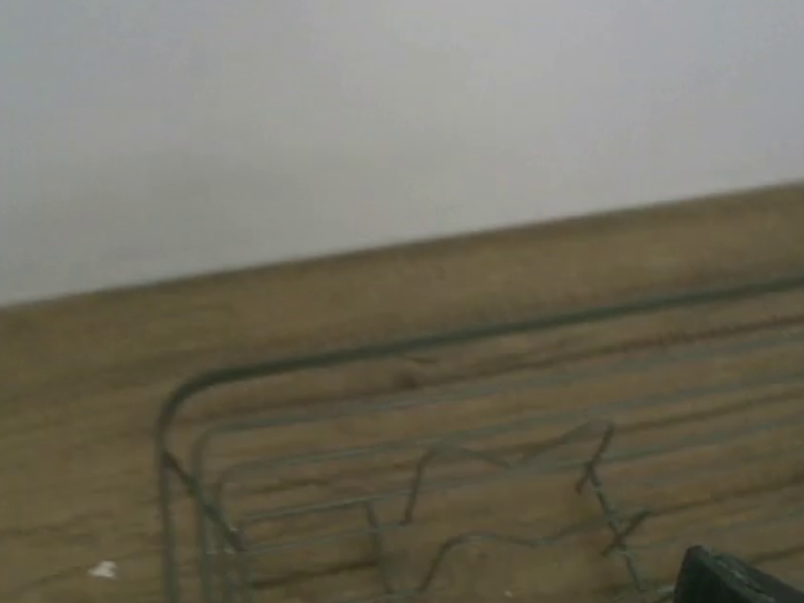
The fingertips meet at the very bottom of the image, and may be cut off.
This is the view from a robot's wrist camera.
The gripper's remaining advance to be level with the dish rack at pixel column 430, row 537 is 8in.
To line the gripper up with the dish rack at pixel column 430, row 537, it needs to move 2in to the right.
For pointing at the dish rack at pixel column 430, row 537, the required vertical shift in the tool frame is down.
